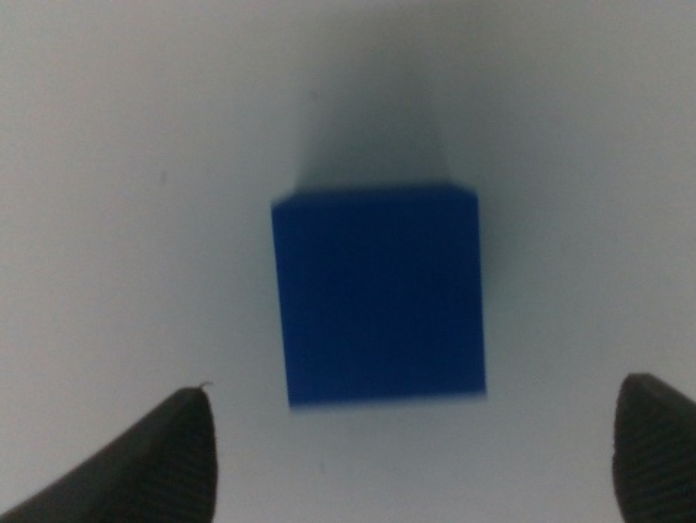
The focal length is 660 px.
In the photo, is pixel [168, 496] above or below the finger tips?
below
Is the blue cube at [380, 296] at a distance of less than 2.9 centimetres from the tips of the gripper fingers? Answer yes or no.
no
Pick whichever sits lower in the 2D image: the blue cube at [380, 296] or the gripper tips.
the gripper tips
